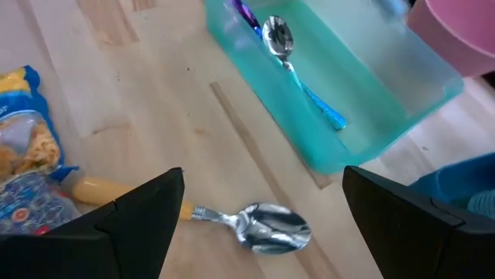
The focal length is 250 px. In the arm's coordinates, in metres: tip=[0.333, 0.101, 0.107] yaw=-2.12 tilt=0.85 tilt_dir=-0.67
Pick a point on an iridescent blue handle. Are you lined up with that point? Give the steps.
Iridescent blue handle: pixel (328, 112)
Spot straight below the gripper: (240, 223)
Error right in the picture ≈ 0.098 m
Error up in the picture ≈ 0.125 m
Picture right, in the arm's axes = (cos(yaw), sin(yaw)) = (cos(-2.12), sin(-2.12)) = (-0.522, -0.853)
Picture up, in the arm's axes = (-sin(yaw), cos(yaw)) = (0.853, -0.522)
Move = error right × picture right + error up × picture up = 0.098 × (-0.522, -0.853) + 0.125 × (0.853, -0.522) = (0.055, -0.149) m
New position = tip + move = (0.333, 0.101) + (0.055, -0.149) = (0.388, -0.048) m
Length of the move = √(0.055² + (-0.149)²) = 0.159 m
Lined up (within 0.02 m)? 0.159 ≥ 0.02, so no
